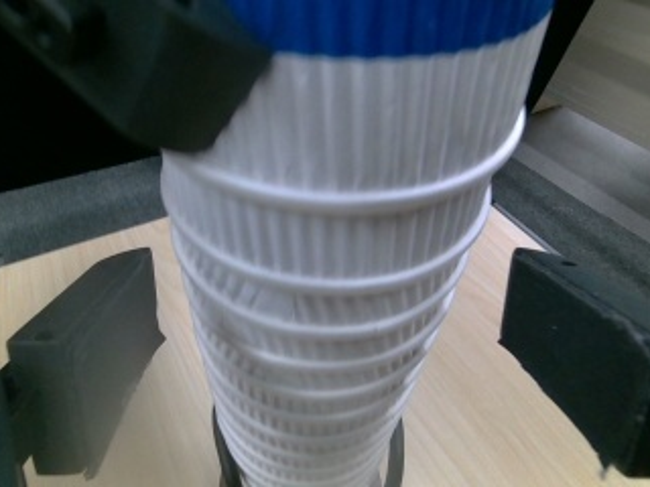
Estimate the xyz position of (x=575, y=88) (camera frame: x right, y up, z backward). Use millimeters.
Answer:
(845, 527, -1555)

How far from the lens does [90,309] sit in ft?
0.221

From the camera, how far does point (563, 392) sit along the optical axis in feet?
0.276

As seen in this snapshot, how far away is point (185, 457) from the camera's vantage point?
0.307 m

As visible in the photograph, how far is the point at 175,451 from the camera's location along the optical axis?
309 mm

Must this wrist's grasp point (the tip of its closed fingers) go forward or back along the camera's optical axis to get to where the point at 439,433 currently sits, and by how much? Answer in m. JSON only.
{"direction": "forward", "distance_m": 0.224}

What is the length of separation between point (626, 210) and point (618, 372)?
181.0 centimetres

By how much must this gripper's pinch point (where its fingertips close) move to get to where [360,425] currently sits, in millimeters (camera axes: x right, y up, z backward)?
(10, -46, -15)

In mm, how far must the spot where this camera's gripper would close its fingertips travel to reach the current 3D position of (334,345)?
23

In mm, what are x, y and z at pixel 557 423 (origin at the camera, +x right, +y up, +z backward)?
(177, -138, -351)

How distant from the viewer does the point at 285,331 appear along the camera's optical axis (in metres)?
0.092

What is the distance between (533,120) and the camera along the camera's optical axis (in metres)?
1.952

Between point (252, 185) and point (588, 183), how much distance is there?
188.6cm

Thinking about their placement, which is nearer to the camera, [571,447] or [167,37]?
[167,37]

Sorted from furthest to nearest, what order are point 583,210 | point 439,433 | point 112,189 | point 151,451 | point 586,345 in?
point 583,210 → point 112,189 → point 439,433 → point 151,451 → point 586,345

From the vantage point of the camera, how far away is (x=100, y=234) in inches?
51.52

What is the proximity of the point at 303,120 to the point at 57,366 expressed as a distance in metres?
0.050

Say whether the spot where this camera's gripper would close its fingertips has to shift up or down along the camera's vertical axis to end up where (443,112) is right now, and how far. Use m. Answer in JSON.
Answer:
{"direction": "up", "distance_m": 0.025}

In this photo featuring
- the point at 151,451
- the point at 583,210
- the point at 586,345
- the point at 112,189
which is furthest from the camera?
the point at 583,210

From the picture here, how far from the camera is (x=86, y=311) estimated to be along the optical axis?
0.067m

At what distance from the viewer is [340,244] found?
0.076 metres

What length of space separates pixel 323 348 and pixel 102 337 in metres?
0.046

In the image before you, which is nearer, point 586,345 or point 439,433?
point 586,345

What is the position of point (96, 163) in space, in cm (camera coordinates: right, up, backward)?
(-72.2, 25.4, -133.8)

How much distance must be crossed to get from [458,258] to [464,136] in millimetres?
32

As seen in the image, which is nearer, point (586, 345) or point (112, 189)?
point (586, 345)
